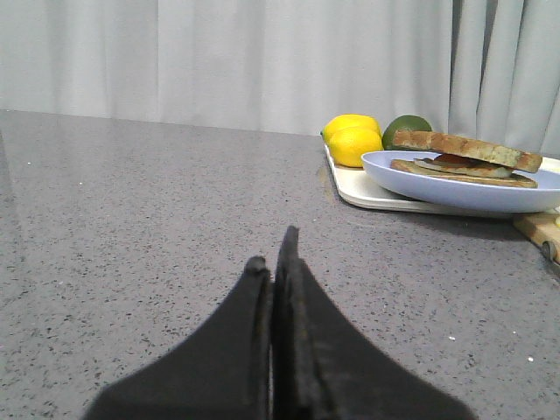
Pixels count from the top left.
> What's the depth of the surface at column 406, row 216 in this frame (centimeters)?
44.4 cm
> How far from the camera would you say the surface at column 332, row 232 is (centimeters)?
39.3 cm
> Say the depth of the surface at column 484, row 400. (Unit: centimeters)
21.9 cm
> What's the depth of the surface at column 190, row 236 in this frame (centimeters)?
36.6 cm
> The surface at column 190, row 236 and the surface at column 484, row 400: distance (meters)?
0.242 m
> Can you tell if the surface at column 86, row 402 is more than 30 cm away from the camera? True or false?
False
